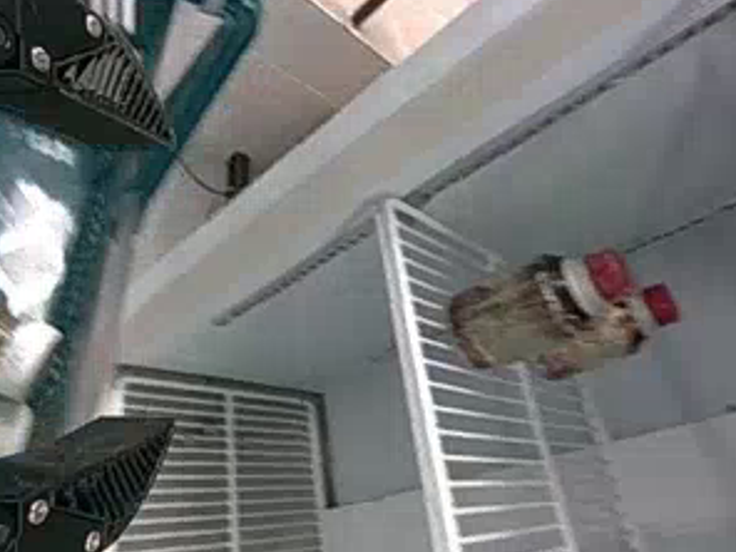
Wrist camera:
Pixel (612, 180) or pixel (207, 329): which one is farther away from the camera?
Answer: Pixel (207, 329)
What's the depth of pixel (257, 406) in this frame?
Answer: Around 82.8 centimetres
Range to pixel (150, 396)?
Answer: Around 70.1 centimetres
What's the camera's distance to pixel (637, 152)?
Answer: Around 45.0 centimetres
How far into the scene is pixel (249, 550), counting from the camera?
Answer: Around 72.5 centimetres
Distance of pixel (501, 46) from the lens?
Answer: Around 33.7 centimetres
